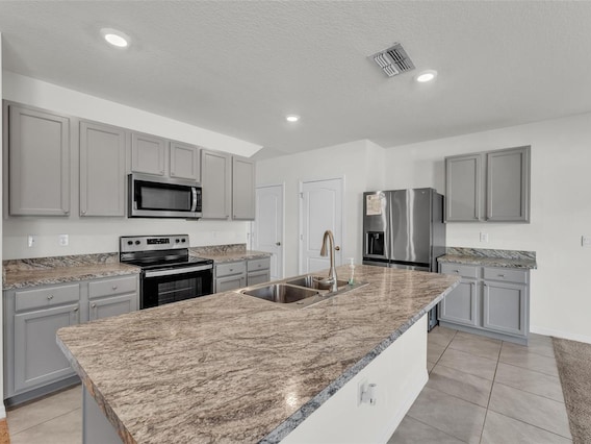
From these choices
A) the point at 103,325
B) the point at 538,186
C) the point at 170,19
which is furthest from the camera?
the point at 538,186

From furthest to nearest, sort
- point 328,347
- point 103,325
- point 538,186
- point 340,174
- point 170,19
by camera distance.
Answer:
1. point 340,174
2. point 538,186
3. point 170,19
4. point 103,325
5. point 328,347

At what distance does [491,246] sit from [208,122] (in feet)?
12.7

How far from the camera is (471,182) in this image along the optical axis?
3.61 metres

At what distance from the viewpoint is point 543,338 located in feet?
10.8

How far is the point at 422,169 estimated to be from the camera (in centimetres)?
431

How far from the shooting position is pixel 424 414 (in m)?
2.03

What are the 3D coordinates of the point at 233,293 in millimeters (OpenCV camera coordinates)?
(-343, 397, 1662)

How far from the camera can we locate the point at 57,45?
215cm

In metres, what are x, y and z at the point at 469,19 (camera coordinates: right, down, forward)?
(1.05, -1.22, 1.76)

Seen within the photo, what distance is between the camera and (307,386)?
737 mm

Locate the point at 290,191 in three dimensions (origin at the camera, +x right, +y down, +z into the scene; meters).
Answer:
(-0.08, -0.54, 5.21)

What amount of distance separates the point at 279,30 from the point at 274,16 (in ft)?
0.43

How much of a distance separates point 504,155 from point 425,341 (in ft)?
8.06

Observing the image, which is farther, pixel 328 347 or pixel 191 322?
pixel 191 322

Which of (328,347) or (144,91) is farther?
(144,91)

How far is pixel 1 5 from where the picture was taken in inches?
70.0

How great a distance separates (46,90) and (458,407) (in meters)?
4.28

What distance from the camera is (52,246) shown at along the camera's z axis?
8.97 ft

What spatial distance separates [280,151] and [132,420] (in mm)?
4693

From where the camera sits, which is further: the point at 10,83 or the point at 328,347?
the point at 10,83

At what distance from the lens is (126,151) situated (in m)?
2.95

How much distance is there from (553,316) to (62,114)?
5.39 meters
